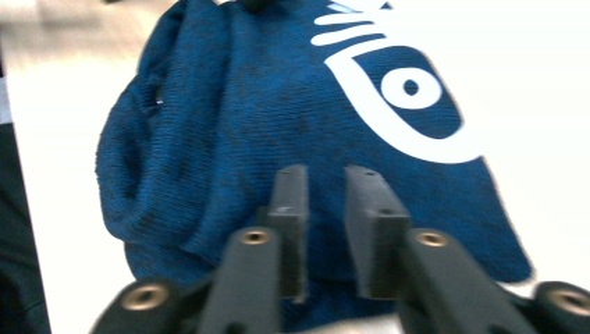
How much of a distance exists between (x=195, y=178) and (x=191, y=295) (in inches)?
1.77

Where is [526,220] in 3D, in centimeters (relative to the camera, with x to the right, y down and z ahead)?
(11.2, 2.6, 14.4)

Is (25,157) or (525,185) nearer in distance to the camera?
(525,185)

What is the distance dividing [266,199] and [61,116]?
0.606 feet

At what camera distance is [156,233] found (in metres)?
0.093

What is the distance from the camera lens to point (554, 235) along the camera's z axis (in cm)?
14.0

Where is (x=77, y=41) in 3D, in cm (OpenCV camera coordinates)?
(-18.3, -10.6, 25.2)

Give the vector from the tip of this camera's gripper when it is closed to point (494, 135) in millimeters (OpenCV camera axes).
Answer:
(107, -24, 61)

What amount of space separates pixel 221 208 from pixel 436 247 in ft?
0.202

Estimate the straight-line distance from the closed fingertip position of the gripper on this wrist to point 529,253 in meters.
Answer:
0.106

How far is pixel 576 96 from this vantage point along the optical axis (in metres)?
0.187

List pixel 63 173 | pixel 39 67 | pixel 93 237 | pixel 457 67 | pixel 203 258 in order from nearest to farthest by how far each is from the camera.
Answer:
pixel 203 258 < pixel 93 237 < pixel 63 173 < pixel 457 67 < pixel 39 67

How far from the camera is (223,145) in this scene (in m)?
0.104

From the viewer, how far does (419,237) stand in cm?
6.6

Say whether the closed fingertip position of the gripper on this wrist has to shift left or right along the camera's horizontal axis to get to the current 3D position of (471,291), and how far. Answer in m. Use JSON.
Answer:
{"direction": "right", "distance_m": 0.021}

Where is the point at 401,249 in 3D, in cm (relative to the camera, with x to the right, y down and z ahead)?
(2.4, 1.8, 6.7)

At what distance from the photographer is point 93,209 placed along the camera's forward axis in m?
0.158

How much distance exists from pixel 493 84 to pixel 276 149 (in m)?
0.173

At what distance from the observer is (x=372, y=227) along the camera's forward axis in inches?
2.71

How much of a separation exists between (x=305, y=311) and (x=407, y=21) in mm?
230

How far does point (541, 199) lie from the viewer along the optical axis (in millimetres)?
150

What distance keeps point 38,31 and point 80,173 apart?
7.31 inches

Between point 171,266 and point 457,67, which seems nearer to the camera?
point 171,266

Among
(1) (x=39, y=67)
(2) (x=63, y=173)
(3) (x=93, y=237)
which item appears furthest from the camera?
(1) (x=39, y=67)

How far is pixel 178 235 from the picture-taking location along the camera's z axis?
0.095 meters

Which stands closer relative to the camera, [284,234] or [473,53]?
[284,234]

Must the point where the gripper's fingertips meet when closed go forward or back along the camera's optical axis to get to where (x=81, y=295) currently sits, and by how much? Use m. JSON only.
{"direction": "forward", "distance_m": 0.022}
